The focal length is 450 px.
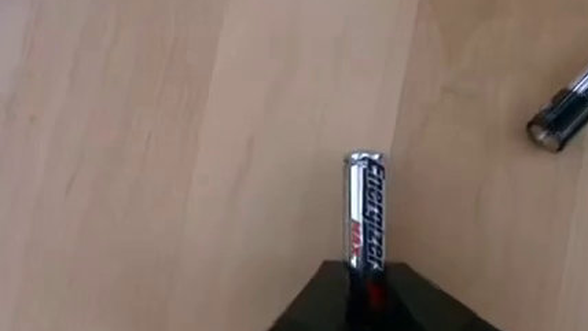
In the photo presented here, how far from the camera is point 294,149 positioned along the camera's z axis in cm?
8.6

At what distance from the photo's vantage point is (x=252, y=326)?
0.270ft

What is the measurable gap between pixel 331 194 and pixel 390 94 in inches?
0.87

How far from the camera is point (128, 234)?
8.7 cm

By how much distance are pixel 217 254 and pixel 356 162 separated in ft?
0.103

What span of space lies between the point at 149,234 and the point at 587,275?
8.3cm

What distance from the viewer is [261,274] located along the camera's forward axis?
8.4 centimetres

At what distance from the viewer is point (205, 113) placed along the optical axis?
0.087 meters

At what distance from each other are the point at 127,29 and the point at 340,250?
0.192ft

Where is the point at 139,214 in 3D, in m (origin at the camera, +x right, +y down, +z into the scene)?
(-0.029, 0.010, 0.087)

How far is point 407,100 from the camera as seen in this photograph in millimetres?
84

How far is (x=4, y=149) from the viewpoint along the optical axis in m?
0.091

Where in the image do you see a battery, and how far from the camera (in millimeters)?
(363,217), 81 millimeters

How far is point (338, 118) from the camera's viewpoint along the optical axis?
0.085 metres

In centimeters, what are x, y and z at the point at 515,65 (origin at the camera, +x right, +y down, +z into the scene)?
(4.2, -1.9, 8.3)
